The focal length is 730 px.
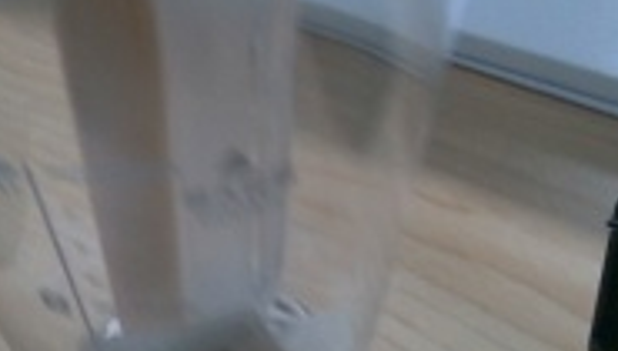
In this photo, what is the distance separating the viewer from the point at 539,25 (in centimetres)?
25.5

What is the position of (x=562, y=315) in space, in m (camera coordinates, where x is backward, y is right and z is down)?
(-0.192, 0.062, 0.035)

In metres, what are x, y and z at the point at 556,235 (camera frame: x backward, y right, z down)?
(-0.208, 0.066, 0.016)

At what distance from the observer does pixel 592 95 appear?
0.245m

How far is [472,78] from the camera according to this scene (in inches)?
9.81

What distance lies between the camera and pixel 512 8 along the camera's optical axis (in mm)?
261

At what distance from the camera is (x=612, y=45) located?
249 mm

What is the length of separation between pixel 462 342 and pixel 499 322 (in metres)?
0.011

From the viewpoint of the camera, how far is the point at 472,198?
0.216 metres

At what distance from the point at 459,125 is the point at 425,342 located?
78mm

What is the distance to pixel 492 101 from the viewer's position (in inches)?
9.54

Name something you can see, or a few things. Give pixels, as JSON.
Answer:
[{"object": "bottle", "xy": [198, 282]}]

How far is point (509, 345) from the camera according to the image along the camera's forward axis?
18.6 centimetres

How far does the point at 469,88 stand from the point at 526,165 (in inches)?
1.38
